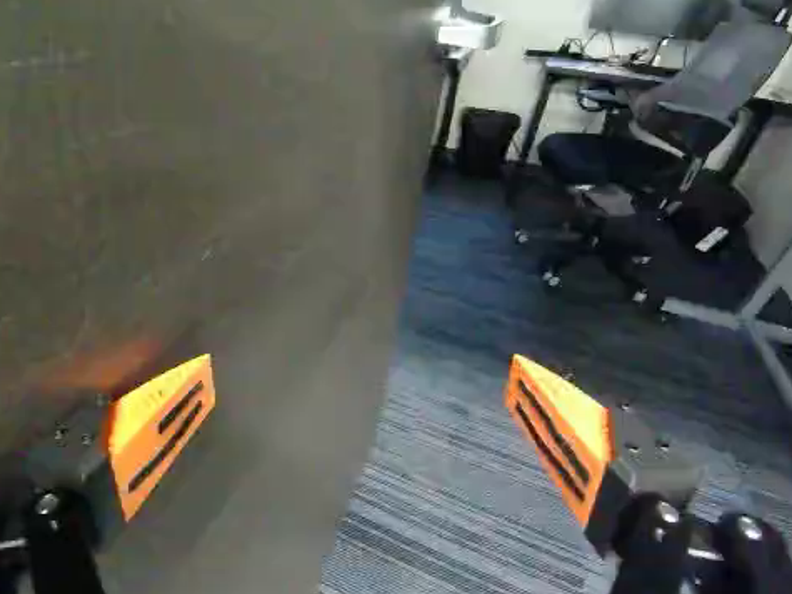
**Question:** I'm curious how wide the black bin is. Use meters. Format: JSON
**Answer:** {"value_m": 0.30}

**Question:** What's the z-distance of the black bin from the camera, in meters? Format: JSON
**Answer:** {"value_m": 2.56}

